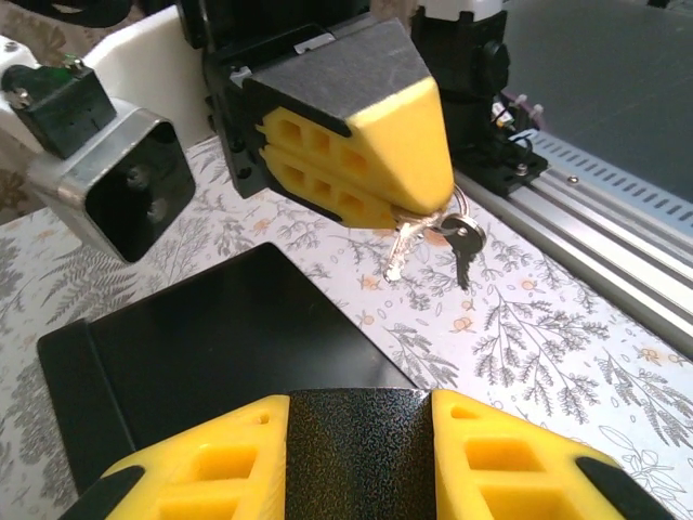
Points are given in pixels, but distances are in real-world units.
- Tell me the distance between pixel (458, 43) and pixel (260, 135). Answer in a sentence.
- I'd say 307 millimetres.
- Tell me the distance between pixel (31, 193) and pixel (453, 39). Answer in a sentence.
- I'd say 580 millimetres.
- Tell me the distance between pixel (209, 251) and pixel (190, 196). Answer in a sentence.
- I'd say 287 millimetres.
- Pixel (279, 70) nearer to the lens than pixel (453, 39)? (yes/no)
- yes
- Tell me the distance from the camera to pixel (31, 193). Tell me briefly.
- Maybe 578 millimetres.
- Between pixel (458, 43) and pixel (260, 135), which is at greater depth? Answer in a sentence.
- The farther one is pixel (458, 43).
